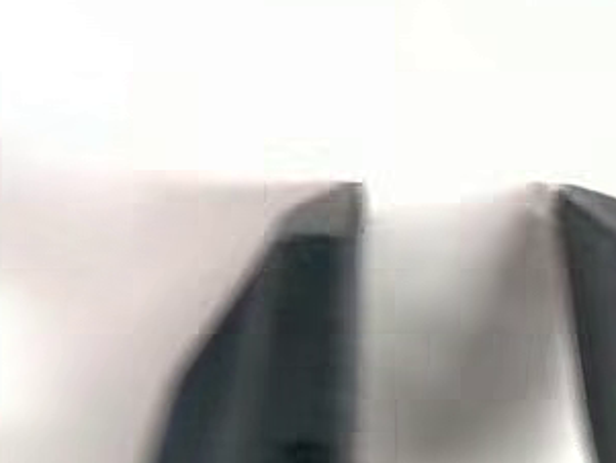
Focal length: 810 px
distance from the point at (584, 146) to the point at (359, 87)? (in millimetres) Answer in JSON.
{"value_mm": 30}

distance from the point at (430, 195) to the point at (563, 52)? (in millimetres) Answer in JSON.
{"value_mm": 26}

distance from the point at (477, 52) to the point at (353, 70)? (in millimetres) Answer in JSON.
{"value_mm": 16}

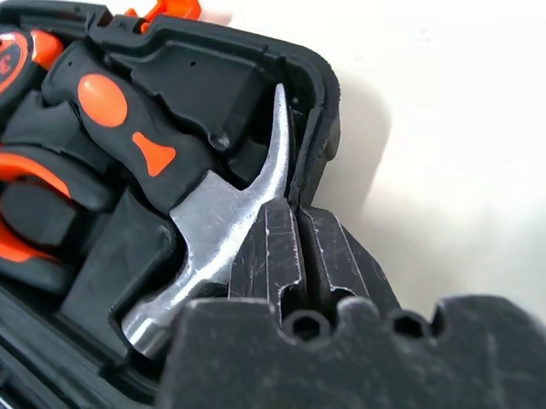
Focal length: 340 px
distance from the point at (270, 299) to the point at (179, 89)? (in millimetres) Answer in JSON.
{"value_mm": 109}

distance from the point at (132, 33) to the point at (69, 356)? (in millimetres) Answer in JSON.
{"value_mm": 135}

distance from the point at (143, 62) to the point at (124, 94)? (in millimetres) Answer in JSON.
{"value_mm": 20}

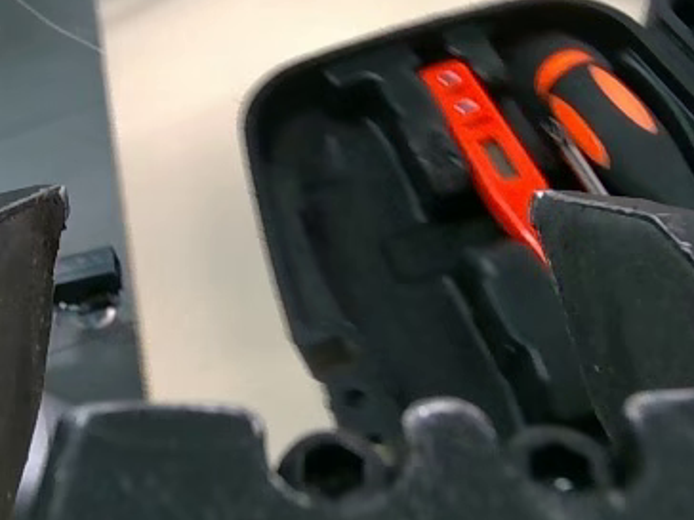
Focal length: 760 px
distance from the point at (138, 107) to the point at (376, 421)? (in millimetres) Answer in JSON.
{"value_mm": 158}

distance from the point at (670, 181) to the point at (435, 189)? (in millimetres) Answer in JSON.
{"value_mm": 66}

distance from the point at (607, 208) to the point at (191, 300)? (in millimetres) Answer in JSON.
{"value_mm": 158}

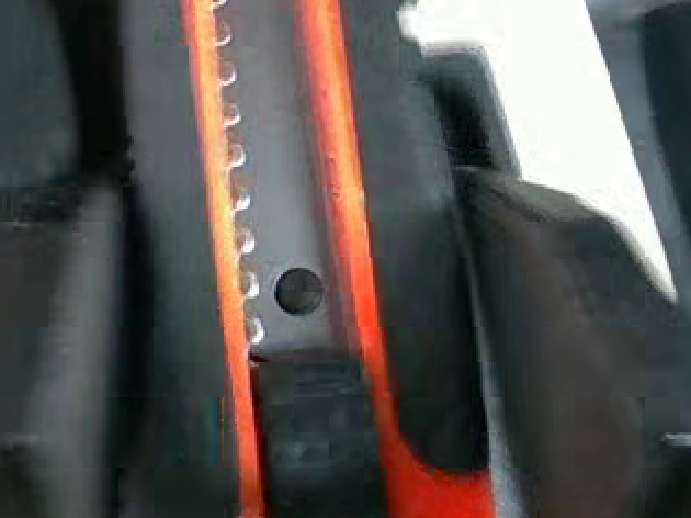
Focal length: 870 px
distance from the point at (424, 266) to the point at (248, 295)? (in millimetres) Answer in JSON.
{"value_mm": 19}

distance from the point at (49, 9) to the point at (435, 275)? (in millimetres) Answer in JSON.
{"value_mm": 56}

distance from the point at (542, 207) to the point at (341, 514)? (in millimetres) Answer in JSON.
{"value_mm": 35}

